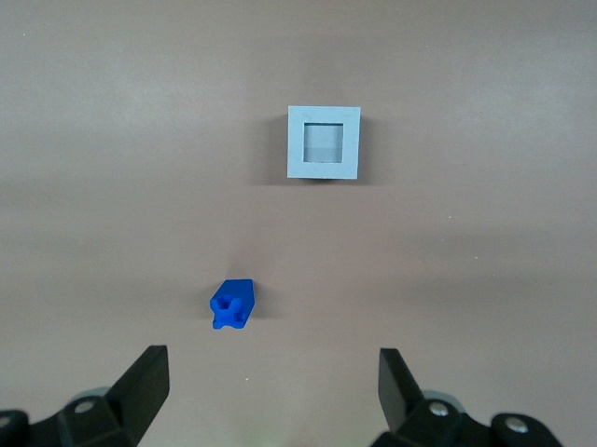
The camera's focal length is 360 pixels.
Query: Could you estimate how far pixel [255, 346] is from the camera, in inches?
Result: 23.5
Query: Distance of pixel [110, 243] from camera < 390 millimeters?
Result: No.
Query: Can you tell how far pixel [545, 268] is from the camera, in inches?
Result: 22.0
